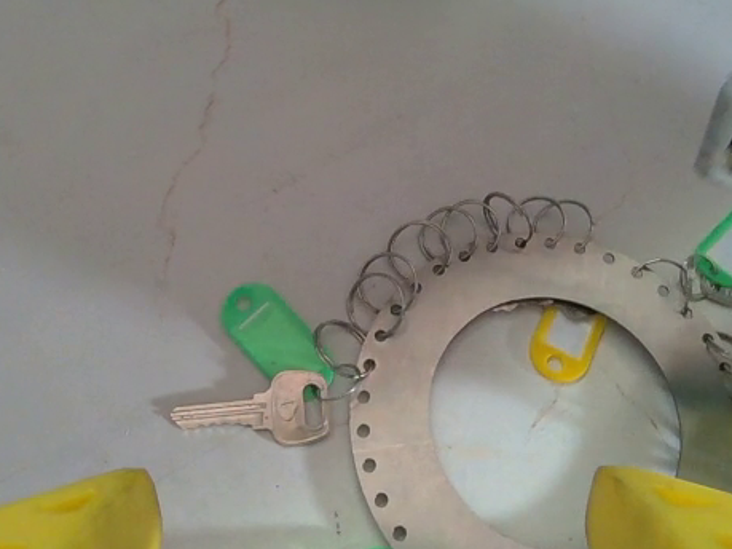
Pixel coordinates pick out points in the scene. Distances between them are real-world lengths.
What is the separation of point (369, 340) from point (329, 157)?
0.261 feet

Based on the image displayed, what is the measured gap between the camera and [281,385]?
0.716 feet

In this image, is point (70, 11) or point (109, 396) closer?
point (109, 396)

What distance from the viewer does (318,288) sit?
0.769 ft

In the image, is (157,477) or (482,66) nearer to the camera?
(157,477)

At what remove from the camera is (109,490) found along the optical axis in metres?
0.084

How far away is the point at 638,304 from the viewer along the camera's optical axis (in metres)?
0.240

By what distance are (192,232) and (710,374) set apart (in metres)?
0.199

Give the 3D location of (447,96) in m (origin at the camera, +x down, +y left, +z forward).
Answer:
(-0.078, -0.036, 0.274)

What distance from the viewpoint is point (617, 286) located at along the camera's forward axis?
0.243 m

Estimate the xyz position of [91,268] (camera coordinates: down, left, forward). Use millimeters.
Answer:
(-2, 102, 231)

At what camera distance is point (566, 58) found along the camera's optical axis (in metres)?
0.288

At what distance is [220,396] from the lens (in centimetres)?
21.6

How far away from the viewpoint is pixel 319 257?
0.786 feet

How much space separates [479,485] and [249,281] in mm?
109

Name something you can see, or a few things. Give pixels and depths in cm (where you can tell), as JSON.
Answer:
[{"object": "yellow tag", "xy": [566, 345], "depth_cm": 23.2}, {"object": "keyring", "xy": [402, 438]}]

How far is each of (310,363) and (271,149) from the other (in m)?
0.092

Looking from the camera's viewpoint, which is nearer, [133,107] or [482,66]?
[133,107]
